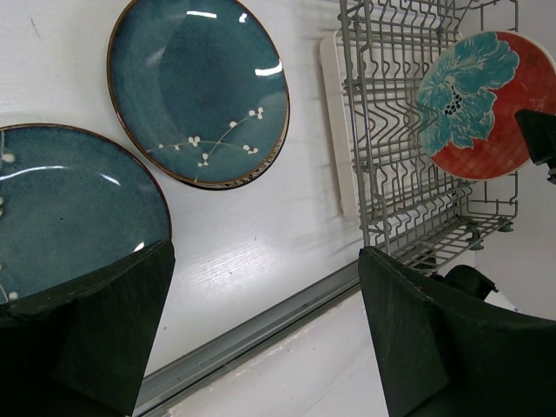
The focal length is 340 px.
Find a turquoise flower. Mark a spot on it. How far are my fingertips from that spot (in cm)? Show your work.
Where the fingertips would meet: at (264, 249), depth: about 14.9 cm
Turquoise flower: at (479, 64), depth: about 50.6 cm
Ahead = object depth - fingertip depth = 50.6 - 14.9 = 35.7 cm
Right of the fingertips: about 30.9 cm
Down from the fingertips: about -23.7 cm
Straight-line distance = sqrt(ahead^2 + right^2 + down^2) = sqrt(35.7^2 + 30.9^2 + (-23.7)^2) = 52.8 cm
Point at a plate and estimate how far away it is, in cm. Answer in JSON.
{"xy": [197, 84], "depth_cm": 38.6}
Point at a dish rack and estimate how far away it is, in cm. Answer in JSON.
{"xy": [423, 215], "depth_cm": 66.0}
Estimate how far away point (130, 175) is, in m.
0.35
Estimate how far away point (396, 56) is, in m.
0.56
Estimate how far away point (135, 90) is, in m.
0.34
